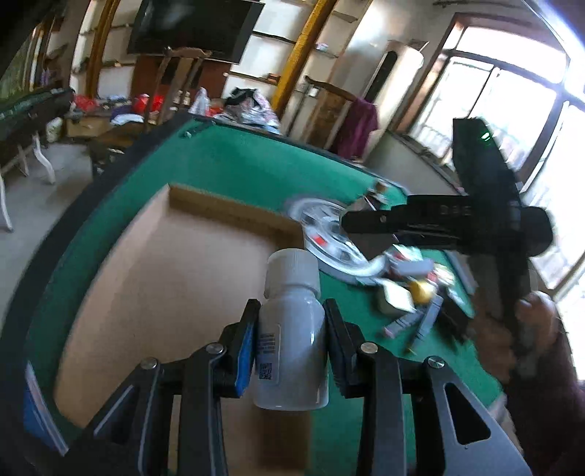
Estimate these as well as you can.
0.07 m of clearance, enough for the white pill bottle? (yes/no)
yes
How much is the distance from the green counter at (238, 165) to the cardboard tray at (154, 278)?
0.321 m
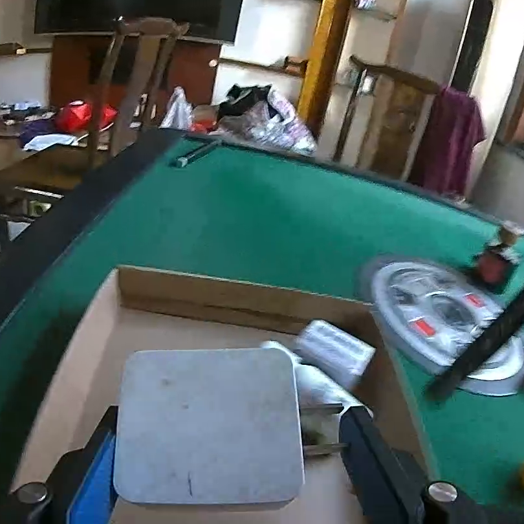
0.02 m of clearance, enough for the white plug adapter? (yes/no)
no
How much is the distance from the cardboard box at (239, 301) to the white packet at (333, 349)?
0.081 m
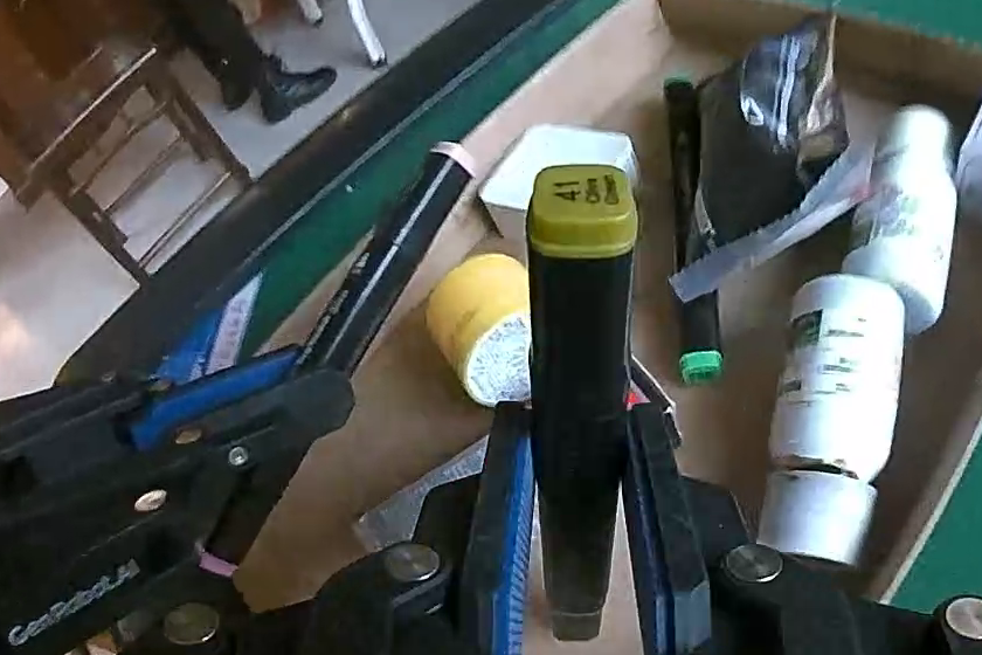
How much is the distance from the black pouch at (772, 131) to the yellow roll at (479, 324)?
0.105 m
